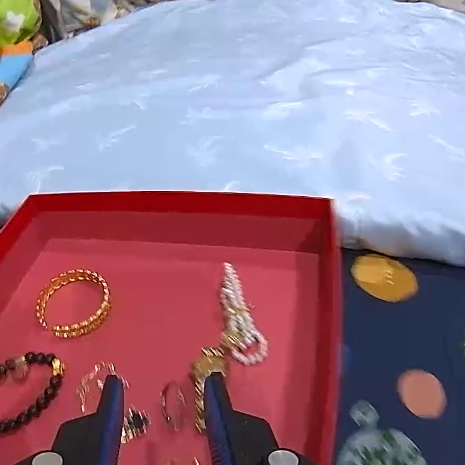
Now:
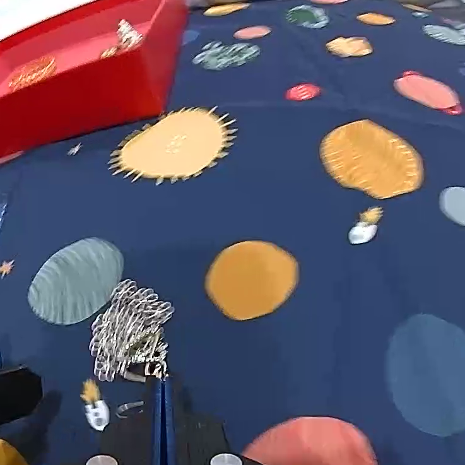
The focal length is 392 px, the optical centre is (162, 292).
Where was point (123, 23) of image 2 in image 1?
[233, 275]
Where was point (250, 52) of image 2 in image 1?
out of view
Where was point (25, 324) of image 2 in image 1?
out of view
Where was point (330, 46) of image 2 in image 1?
out of view
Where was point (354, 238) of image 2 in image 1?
out of view
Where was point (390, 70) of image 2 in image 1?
out of view
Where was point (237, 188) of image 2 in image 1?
out of view
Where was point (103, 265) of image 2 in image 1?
out of view
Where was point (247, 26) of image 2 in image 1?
[416, 367]
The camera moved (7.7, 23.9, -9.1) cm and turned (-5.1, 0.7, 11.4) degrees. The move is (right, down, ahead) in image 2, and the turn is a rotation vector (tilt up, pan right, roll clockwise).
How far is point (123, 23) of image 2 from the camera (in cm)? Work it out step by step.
In image 1: (233, 275)
Lens distortion: too large to triangulate
Depth: about 33.5 cm
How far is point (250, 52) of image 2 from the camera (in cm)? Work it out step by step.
In image 1: out of view, so can't triangulate
Depth: about 25.6 cm
